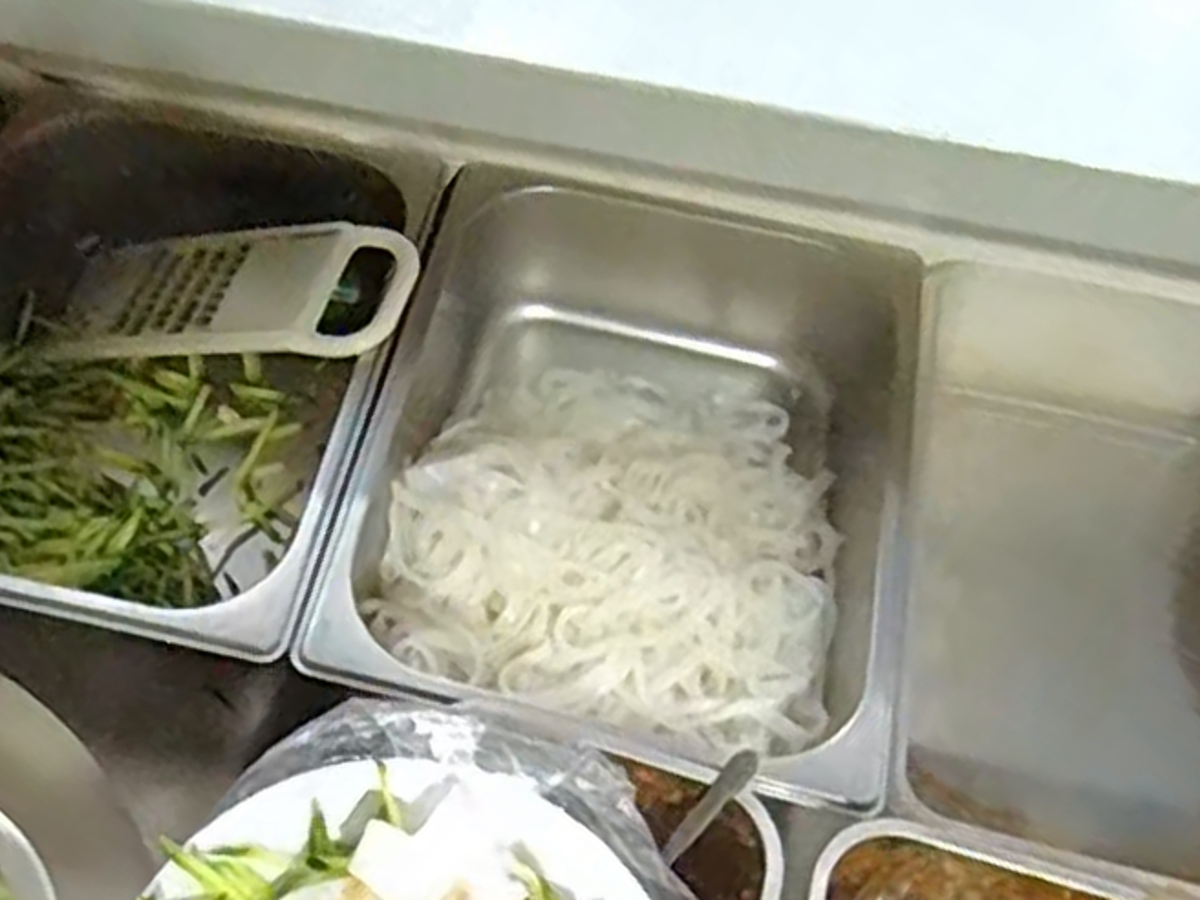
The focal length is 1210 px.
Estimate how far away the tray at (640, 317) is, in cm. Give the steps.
Edges: (348, 482), (903, 620)
Real size ≈ 30.4 cm
Size in pixels = √((903 - 348)² + (620 - 482)²) = 572 px
Depth = focal length · real size / size in pixels = 1210 · 30.4 / 572 = 64.3 cm
